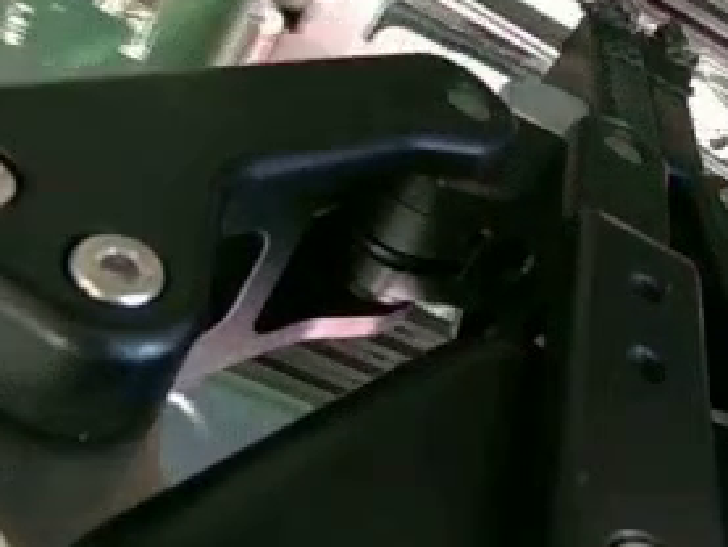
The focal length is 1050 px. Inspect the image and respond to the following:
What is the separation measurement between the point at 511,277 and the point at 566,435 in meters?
0.036

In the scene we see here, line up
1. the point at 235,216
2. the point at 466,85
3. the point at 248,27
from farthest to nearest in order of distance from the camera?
the point at 248,27 > the point at 466,85 > the point at 235,216

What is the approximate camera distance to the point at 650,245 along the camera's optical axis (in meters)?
0.095

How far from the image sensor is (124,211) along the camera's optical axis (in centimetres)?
8.1

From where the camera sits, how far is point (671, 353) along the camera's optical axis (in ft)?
0.272

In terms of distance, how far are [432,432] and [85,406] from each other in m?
0.024

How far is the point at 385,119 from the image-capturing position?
10.3 cm

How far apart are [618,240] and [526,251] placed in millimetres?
15

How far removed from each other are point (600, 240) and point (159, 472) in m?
0.041

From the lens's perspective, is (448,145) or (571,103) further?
(571,103)

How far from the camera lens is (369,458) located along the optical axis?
74 millimetres

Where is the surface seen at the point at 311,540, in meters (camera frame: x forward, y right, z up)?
(0.067, -0.003, -0.016)

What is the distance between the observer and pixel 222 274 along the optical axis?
0.322ft

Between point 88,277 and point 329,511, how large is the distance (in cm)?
2.3

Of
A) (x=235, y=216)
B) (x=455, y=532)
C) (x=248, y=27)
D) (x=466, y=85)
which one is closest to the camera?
(x=455, y=532)

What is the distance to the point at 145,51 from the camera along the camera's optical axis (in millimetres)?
198

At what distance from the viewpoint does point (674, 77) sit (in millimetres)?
139

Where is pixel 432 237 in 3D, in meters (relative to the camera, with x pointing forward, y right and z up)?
(0.108, 0.007, 0.004)

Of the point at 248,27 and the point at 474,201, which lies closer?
the point at 474,201

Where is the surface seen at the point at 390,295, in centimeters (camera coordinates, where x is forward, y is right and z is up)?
(11.0, 0.3, -0.2)

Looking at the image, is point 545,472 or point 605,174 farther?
point 605,174

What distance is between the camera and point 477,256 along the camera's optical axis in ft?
0.363

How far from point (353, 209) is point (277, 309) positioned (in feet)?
0.040
